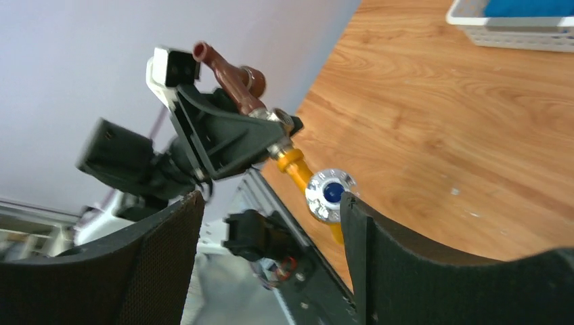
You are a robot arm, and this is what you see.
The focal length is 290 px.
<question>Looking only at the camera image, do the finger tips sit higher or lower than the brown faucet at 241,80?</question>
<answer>In the camera image, the finger tips appear lower than the brown faucet at 241,80.</answer>
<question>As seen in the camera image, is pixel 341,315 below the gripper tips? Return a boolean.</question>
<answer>True.</answer>
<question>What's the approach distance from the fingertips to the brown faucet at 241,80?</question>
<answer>Around 16.9 cm to go.</answer>
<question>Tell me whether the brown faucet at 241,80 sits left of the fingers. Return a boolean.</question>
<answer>True</answer>
